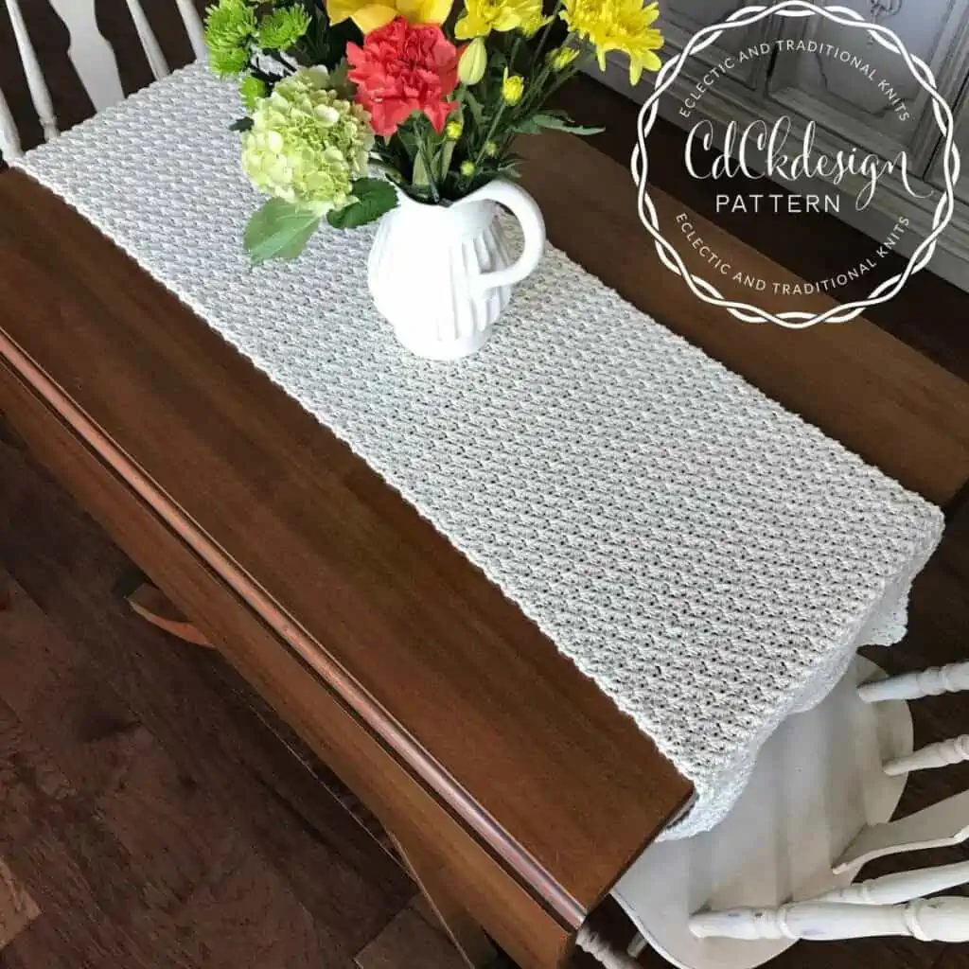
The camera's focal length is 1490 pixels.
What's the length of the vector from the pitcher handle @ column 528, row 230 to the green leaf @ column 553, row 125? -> 12 cm
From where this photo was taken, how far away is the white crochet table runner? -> Roughly 148 cm.
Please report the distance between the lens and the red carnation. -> The red carnation sits about 116 cm away.
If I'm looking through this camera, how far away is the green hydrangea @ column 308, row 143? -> Depth: 120 cm.
